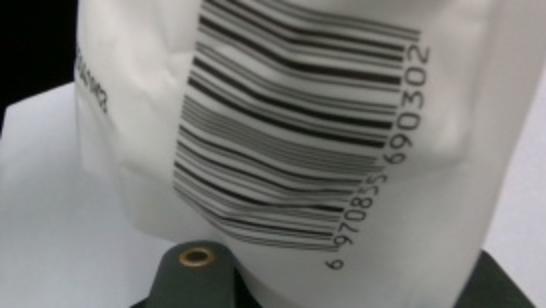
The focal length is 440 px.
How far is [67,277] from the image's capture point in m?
0.20

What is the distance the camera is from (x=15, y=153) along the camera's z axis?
297 mm

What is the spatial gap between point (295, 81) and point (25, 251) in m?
0.22

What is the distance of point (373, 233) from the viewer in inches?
2.42

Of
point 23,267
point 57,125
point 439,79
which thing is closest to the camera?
point 439,79

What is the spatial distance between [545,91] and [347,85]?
225 millimetres

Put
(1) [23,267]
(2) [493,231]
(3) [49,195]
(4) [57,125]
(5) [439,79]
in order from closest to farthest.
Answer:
(5) [439,79]
(2) [493,231]
(1) [23,267]
(3) [49,195]
(4) [57,125]

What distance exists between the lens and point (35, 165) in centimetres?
28.0

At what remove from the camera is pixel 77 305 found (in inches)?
7.25

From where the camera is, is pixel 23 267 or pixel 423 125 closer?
pixel 423 125

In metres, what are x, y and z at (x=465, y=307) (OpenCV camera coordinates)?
(0.028, 0.022, 0.062)

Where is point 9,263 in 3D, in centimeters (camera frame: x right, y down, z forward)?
(-13.3, 5.5, 21.4)

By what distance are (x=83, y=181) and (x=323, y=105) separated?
0.23 m

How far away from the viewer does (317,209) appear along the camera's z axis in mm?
61

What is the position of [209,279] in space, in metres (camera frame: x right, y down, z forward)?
(-0.010, 0.020, 0.068)

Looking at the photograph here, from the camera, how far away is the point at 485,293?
0.07m

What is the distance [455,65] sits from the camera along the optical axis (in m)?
0.05

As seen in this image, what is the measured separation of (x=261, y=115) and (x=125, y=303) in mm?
155

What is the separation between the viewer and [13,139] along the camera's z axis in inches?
12.31

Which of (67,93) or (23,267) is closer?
(23,267)

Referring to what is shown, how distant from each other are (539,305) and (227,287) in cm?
12.7

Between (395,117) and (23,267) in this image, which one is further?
(23,267)

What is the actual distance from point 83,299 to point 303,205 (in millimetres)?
162
